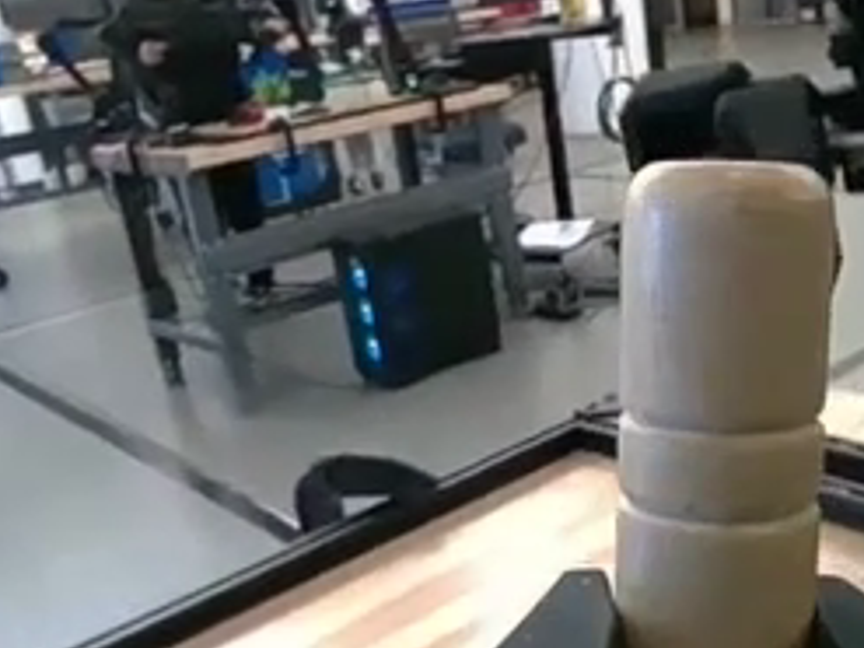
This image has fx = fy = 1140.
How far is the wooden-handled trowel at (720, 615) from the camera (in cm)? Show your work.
Real size ≈ 1.6 cm
Opposite edges: (619, 611), (808, 620)
Apparent size = √((808 - 619)² + (620 - 611)²) = 189 px
Depth = focal length · real size / apparent size = 1140 · 1.6 / 189 = 9.7 cm
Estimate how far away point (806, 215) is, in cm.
9.1
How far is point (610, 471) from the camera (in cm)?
82.1
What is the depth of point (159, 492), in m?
3.20
